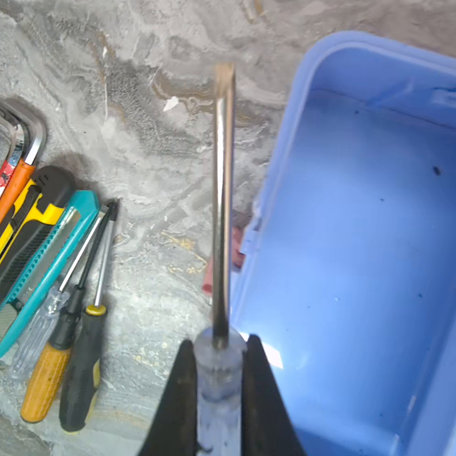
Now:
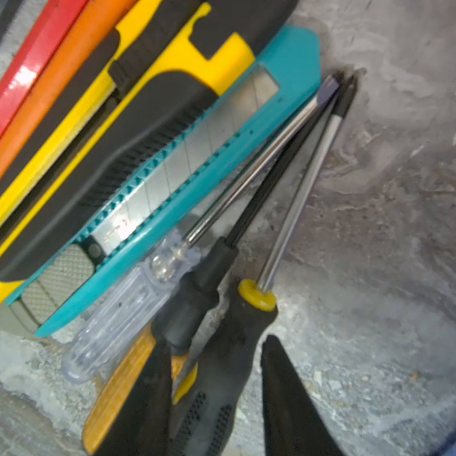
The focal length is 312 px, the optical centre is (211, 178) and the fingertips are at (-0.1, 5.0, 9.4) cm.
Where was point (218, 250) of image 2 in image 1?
[75, 292]
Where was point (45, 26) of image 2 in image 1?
out of view
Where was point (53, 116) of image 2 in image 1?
out of view
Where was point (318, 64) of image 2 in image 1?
[95, 202]
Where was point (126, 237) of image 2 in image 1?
[31, 293]
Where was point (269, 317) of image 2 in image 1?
[101, 318]
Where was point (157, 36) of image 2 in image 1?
[25, 207]
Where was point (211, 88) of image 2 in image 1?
[48, 224]
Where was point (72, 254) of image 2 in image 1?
[7, 308]
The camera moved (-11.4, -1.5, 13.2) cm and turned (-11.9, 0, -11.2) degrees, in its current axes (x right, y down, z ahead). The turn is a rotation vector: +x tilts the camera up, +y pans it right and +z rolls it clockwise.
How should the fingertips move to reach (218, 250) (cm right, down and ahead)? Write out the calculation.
Same point in image 1: (75, 292)
Lens distortion: small
Corrected for the turn = (75, 292) rotated by (11.9, 0, 11.2) degrees = (68, 196)
Disparity in x = 68 - 218 = -150 px
Pixels from centre = 68 - 211 = -143 px
Depth = (focal length × move right - pixels from centre × move ahead) / disparity = (312 × (-11.4) - (-143) × 13.2) / (-150) = (-3556.8 - (-1887.6)) / (-150) = -1669.2 / (-150) = 11.1 cm
Right of the camera ≈ 0.3 cm
Down from the camera ≈ 2.4 cm
Offset = (right, down, depth) - fingertips = (0.3, 2.4, 11.1) - (-0.1, 5.0, 9.4) = (0.4, -2.6, 1.7) cm
If I closed now, would that point be between the fingertips? no
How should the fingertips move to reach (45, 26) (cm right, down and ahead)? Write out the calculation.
Same point in image 1: out of view, so can't triangulate
Depth ≈ 10.2 cm
Right of the camera ≈ -5.4 cm
Down from the camera ≈ -4.7 cm
Offset = (right, down, depth) - fingertips = (-5.4, -4.7, 10.2) - (-0.1, 5.0, 9.4) = (-5.3, -9.7, 0.8) cm
If I closed now, would that point be between the fingertips? no
